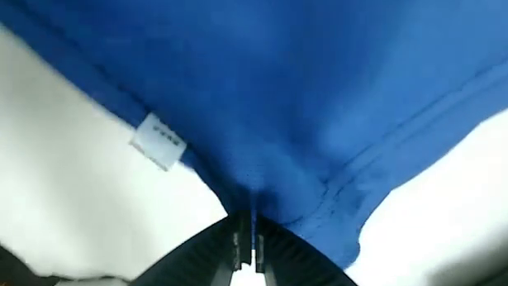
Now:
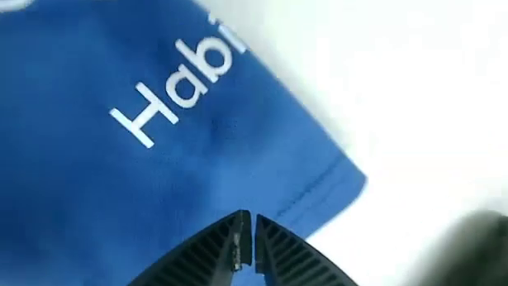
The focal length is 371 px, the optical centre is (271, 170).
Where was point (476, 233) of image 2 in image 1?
out of view
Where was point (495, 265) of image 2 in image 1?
out of view
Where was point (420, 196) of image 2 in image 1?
out of view
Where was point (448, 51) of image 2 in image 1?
out of view
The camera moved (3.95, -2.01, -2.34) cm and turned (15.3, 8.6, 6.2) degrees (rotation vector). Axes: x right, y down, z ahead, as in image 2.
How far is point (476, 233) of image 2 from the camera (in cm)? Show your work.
Same point in image 1: out of view, so can't triangulate
Depth by eye ≈ 19.0 cm
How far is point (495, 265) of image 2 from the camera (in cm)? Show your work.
Same point in image 1: out of view, so can't triangulate
Depth by eye ≈ 17.2 cm
